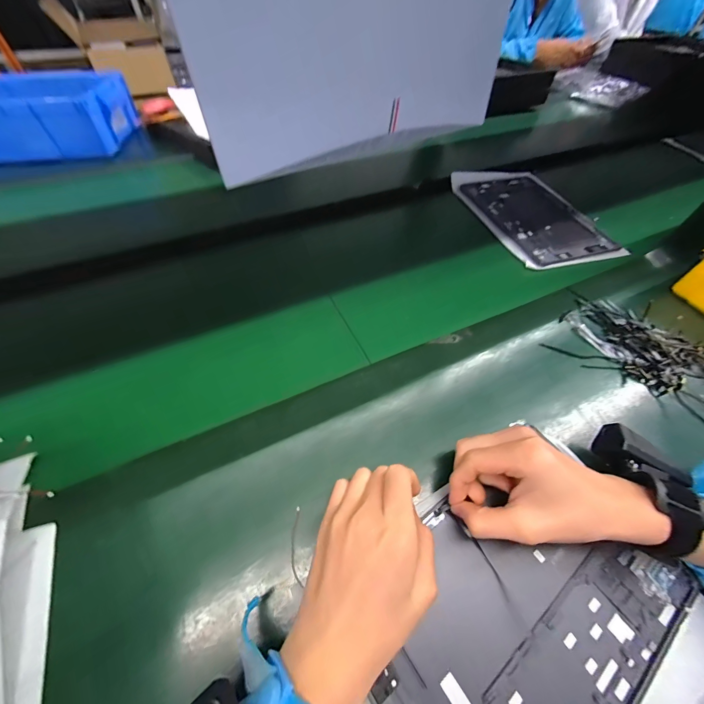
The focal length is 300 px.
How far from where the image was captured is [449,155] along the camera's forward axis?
2.917ft

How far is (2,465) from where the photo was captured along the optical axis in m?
0.25

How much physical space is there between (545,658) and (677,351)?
37.6 cm

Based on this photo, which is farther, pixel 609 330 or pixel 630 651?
pixel 609 330

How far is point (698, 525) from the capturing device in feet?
0.71

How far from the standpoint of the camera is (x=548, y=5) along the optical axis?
114.7 cm

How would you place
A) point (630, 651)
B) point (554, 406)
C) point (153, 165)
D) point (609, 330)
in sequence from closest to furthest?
1. point (630, 651)
2. point (554, 406)
3. point (609, 330)
4. point (153, 165)

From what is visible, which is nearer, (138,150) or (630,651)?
(630,651)

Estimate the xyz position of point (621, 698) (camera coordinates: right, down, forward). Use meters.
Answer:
(0.185, 0.239, 0.208)

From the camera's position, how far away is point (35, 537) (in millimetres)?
235

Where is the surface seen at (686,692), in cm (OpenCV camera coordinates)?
(26.4, 26.8, 23.8)

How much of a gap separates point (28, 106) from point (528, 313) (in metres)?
0.95

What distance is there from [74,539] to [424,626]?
0.945ft

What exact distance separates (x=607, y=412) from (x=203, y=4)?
71.0cm

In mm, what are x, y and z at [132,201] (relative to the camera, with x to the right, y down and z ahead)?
(-514, -351, 706)

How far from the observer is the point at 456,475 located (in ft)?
0.83

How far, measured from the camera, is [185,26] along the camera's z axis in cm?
40.5

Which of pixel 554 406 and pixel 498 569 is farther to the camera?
pixel 554 406

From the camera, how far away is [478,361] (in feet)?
1.18

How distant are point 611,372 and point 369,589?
0.37 m

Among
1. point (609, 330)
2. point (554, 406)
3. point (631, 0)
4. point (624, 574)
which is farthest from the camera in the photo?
point (631, 0)

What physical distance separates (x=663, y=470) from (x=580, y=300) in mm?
241

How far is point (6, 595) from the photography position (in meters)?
0.21
